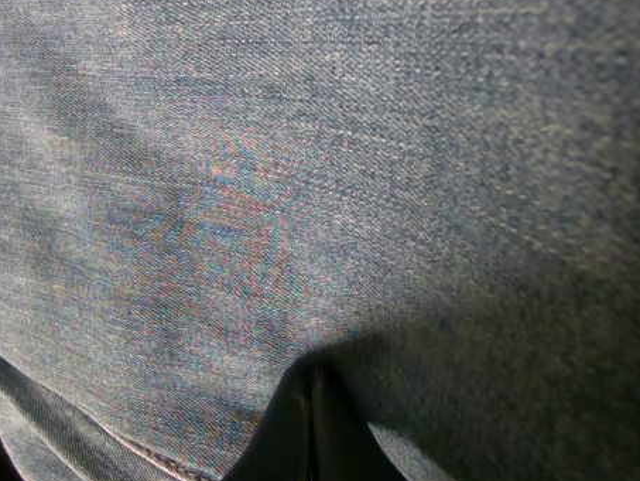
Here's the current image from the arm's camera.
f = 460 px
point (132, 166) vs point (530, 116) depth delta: 4.8 cm
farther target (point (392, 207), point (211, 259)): Point (211, 259)
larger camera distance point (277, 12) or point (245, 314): Point (245, 314)
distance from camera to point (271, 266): 9.9 cm
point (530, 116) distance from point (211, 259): 7.3 cm
